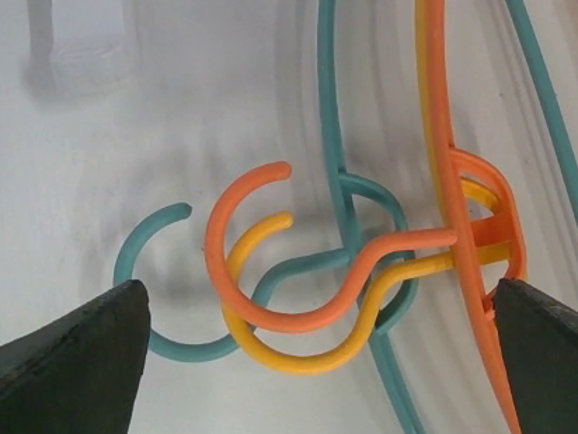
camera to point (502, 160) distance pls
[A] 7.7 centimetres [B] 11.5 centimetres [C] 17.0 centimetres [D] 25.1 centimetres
[D]
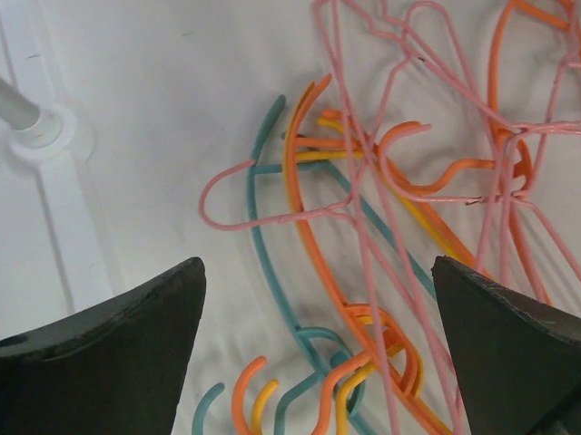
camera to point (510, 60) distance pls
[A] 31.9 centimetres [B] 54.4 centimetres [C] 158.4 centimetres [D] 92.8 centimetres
[A]
